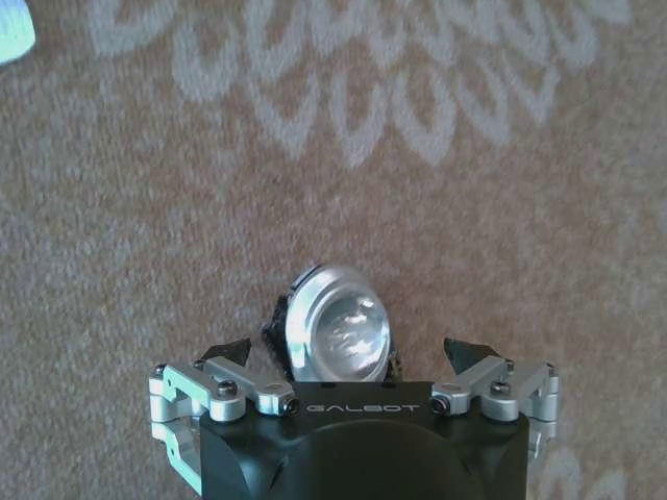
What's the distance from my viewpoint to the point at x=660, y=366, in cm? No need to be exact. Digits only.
30
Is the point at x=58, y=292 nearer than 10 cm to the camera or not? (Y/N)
N
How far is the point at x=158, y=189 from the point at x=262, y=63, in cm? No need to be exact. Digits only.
9
